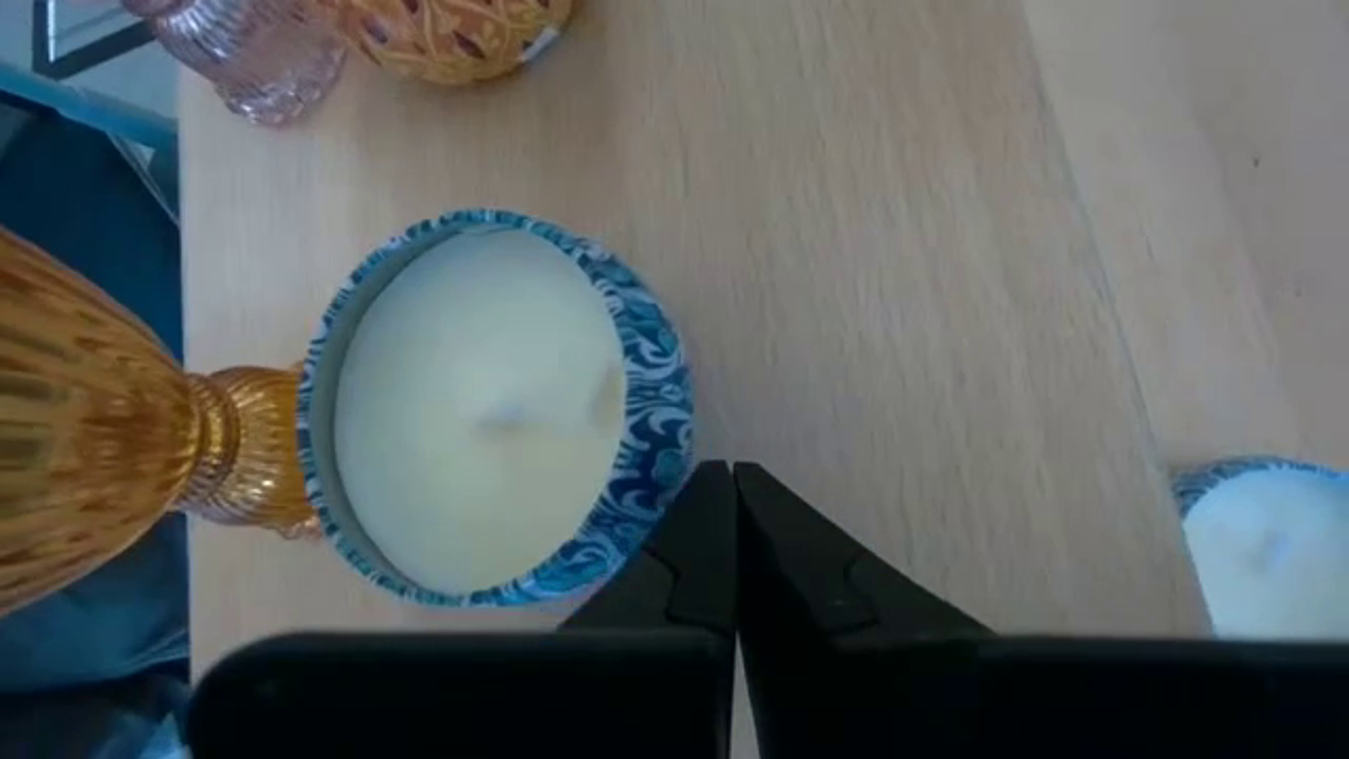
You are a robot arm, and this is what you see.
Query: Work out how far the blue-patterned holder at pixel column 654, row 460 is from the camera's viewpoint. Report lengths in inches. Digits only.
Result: 3.8
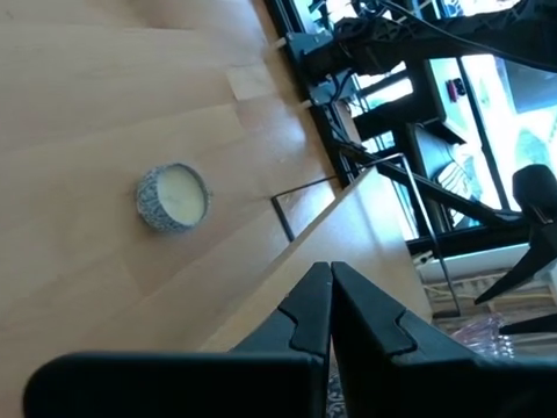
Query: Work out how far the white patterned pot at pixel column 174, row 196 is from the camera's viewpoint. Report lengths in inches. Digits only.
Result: 13.0
